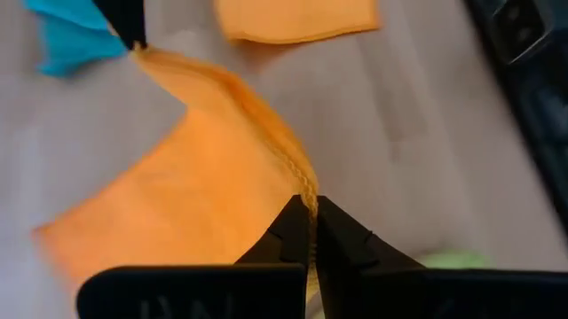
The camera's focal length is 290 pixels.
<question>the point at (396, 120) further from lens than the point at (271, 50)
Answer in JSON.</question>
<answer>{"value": false}</answer>
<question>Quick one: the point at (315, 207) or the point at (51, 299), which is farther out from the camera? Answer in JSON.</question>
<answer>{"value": "point at (51, 299)"}</answer>
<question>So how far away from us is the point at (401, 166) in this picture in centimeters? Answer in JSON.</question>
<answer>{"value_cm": 23.0}</answer>
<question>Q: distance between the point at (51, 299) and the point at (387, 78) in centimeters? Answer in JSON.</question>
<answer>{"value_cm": 37.0}</answer>
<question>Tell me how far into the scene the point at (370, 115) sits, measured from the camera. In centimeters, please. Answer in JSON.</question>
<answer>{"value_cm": 24.4}</answer>
